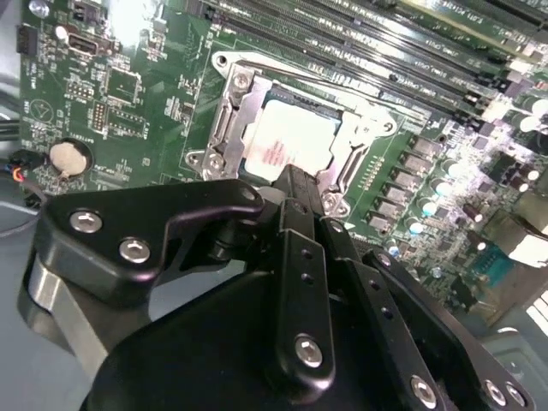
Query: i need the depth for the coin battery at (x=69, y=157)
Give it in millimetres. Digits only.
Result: 190
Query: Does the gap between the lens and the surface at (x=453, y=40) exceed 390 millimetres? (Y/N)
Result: N
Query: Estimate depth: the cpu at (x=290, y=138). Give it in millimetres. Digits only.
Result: 182
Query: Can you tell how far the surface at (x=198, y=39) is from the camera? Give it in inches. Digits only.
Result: 6.6
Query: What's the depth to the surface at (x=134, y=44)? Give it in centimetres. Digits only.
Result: 16.8
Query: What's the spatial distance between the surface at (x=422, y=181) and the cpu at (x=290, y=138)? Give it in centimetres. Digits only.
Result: 8.5
